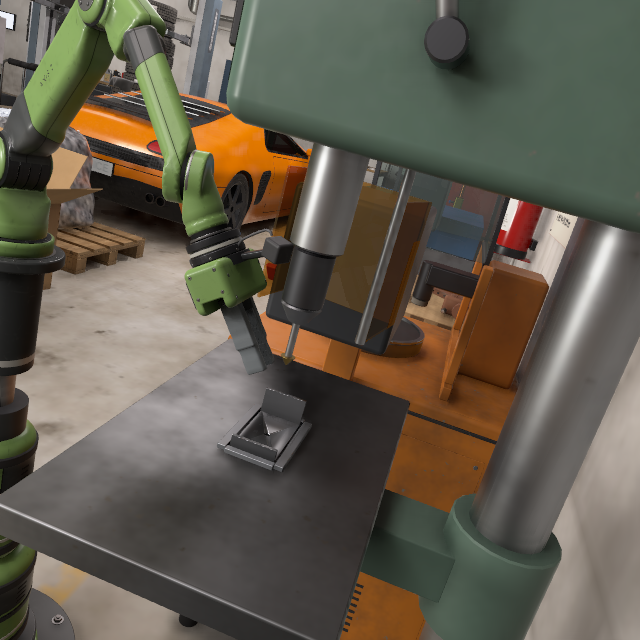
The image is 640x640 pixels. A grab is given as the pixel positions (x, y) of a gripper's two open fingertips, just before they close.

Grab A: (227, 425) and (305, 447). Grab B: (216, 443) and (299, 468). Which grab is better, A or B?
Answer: A

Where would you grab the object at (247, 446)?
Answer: [[230, 422], [305, 450]]

